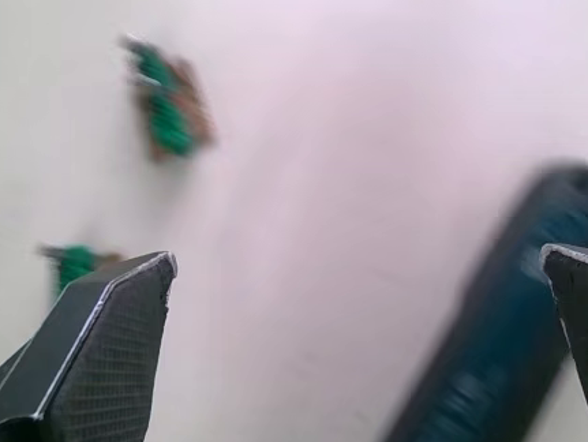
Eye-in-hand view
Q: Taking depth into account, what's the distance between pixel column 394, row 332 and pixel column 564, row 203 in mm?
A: 65 mm
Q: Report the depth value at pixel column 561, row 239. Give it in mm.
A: 150 mm
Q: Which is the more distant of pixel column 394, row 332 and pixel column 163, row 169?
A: pixel column 163, row 169
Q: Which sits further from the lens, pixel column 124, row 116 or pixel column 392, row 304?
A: pixel column 124, row 116
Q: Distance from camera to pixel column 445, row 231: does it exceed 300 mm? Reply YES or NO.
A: NO
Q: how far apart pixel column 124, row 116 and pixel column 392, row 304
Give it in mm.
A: 128 mm
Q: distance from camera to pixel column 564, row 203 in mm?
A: 152 mm
